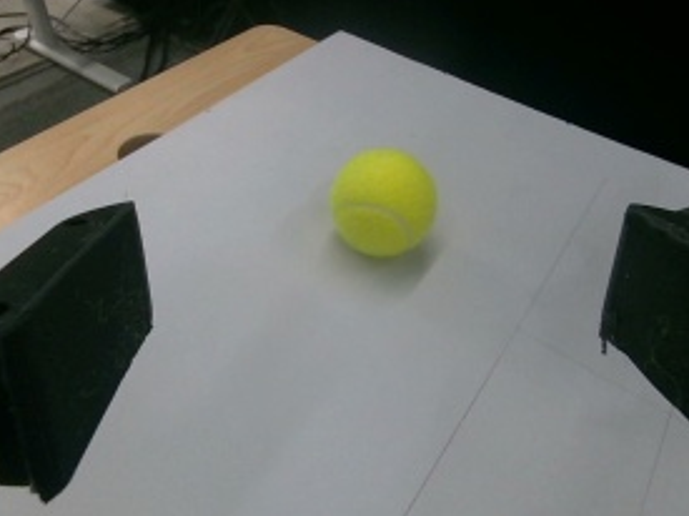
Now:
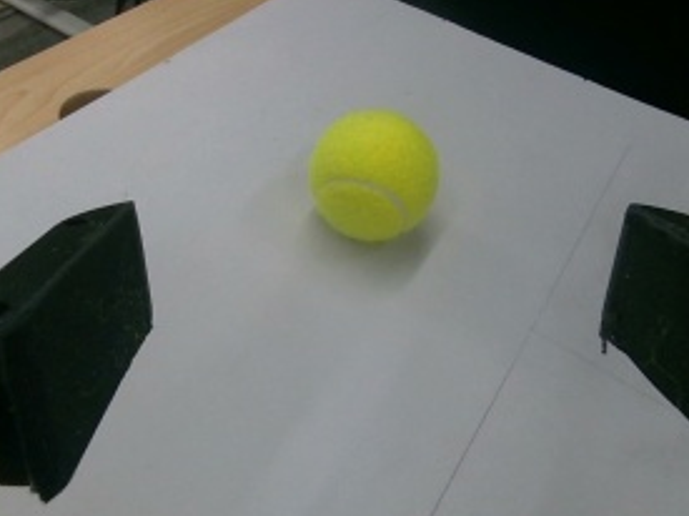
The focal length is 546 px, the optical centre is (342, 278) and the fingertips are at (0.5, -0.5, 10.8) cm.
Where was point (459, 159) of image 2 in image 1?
[457, 190]
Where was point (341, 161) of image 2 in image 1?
[357, 189]
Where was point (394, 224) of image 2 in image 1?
[400, 241]
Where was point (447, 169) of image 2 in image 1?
[444, 196]
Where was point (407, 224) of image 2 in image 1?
[411, 241]
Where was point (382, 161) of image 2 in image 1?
[390, 189]
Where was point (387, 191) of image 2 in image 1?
[394, 214]
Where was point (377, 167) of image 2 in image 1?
[386, 194]
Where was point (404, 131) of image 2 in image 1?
[408, 165]
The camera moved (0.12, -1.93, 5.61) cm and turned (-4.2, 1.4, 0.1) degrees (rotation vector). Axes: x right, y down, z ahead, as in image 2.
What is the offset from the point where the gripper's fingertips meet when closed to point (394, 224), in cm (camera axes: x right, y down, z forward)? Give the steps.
In image 1: (400, 241)
Lens distortion: small
With the camera's turn undone = (400, 241) rotated by (4.2, -1.4, -0.1) degrees = (387, 201)
Shift in y = 201 - 224 = -23 px
Pixels from centre = 201 - 278 = -77 px
Depth = (focal length × move down - pixels from centre × move ahead) / shift = (546 × (-1.93) - (-77) × 5.61) / (-23) = (-1053.78 - (-431.97)) / (-23) = -621.81 / (-23) = 27.0 cm
Right of the camera = (x - centre x) × depth / focal length = (394 - 342) × 27.0 / 546 = 2.6 cm
Down from the camera = (y - centre y) × depth / focal length = (224 - 278) × 27.0 / 546 = -2.7 cm
Offset = (right, down, depth) - fingertips = (2.6, -2.7, 27.0) - (0.5, -0.5, 10.8) = (2.1, -2.2, 16.2) cm
Is that point where the fingertips would close? no
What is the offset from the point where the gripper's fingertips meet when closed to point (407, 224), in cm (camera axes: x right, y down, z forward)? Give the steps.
In image 1: (411, 241)
Lens distortion: small
With the camera's turn undone = (411, 241) rotated by (4.2, -1.4, -0.1) degrees = (398, 201)
Shift in y = 201 - 224 = -23 px
Pixels from centre = 201 - 278 = -77 px
Depth = (focal length × move down - pixels from centre × move ahead) / shift = (546 × (-1.93) - (-77) × 5.61) / (-23) = (-1053.78 - (-431.97)) / (-23) = -621.81 / (-23) = 27.0 cm
Right of the camera = (x - centre x) × depth / focal length = (407 - 342) × 27.0 / 546 = 3.2 cm
Down from the camera = (y - centre y) × depth / focal length = (224 - 278) × 27.0 / 546 = -2.7 cm
Offset = (right, down, depth) - fingertips = (3.2, -2.7, 27.0) - (0.5, -0.5, 10.8) = (2.7, -2.2, 16.2) cm
Is that point where the fingertips would close? no
